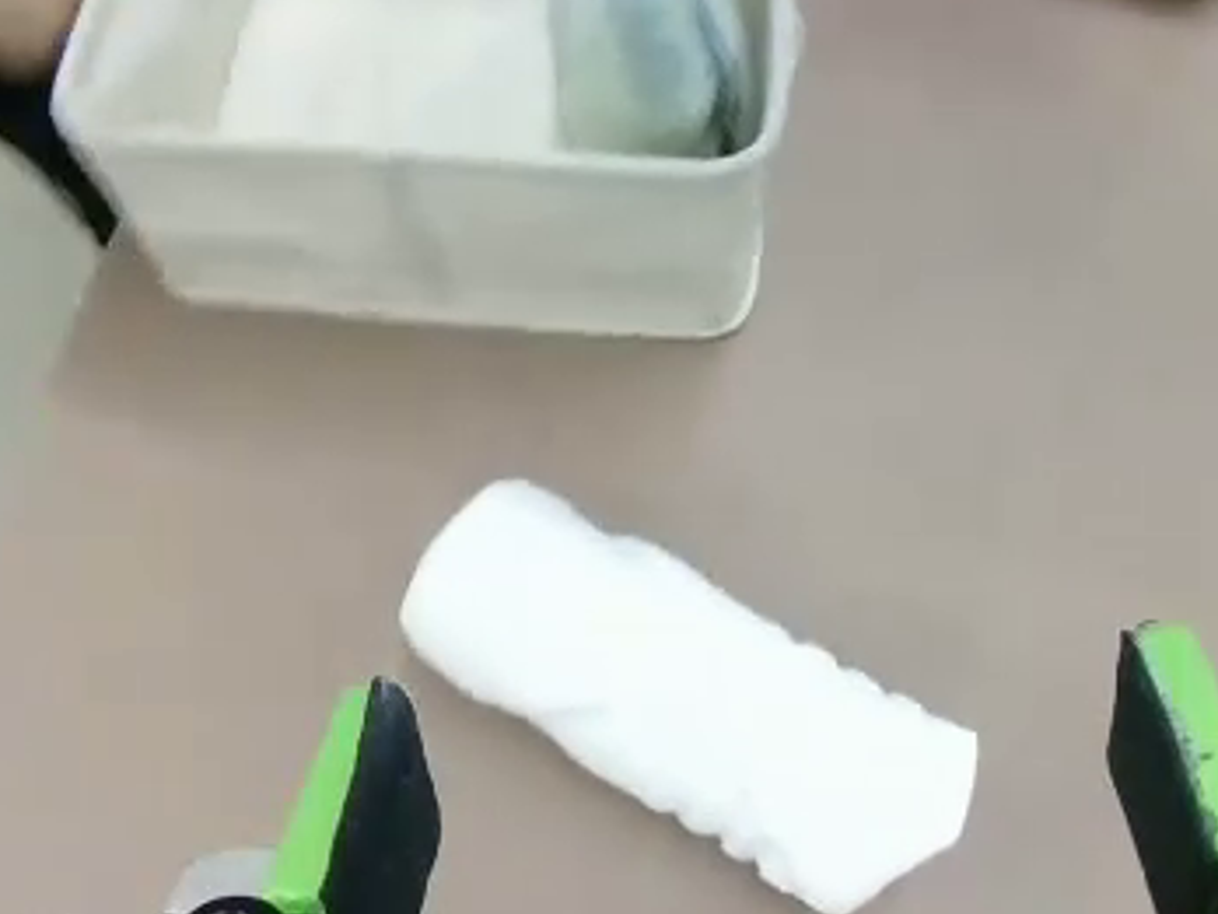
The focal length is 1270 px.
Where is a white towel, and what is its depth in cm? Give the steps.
Position in the image: (677, 695)
Opposite edges: (429, 547), (941, 850)
Apparent size = sqrt((941 - 429)**2 + (850 - 547)**2) = 595 px
Physical size ~ 21.6 cm
Depth = focal length * physical size / apparent size = 1270 * 21.6 / 595 = 46.1 cm
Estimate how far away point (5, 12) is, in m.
0.609
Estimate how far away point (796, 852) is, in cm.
42.2
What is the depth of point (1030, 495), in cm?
54.4
